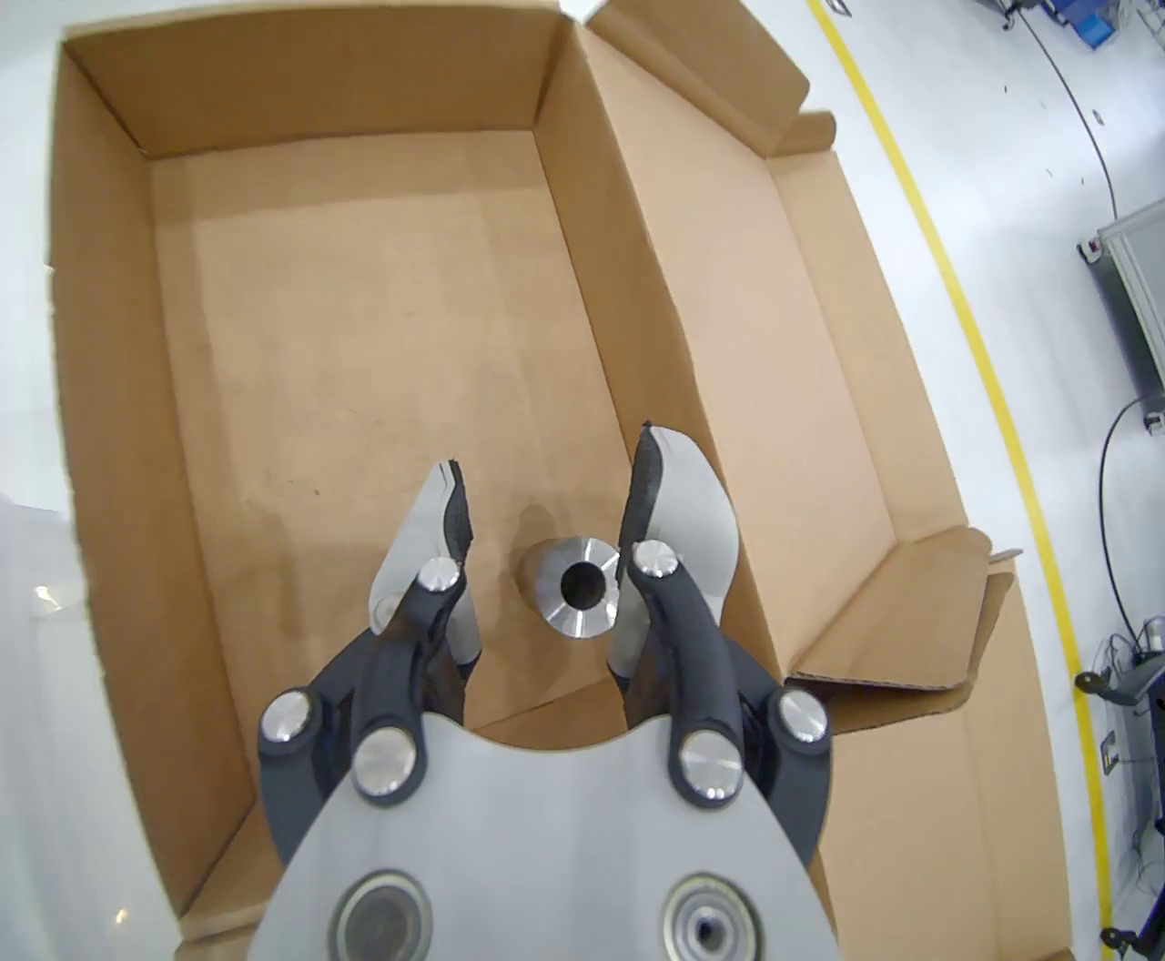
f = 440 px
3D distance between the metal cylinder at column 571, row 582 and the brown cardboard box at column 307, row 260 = 198 mm.
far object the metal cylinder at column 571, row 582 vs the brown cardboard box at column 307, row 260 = The brown cardboard box.
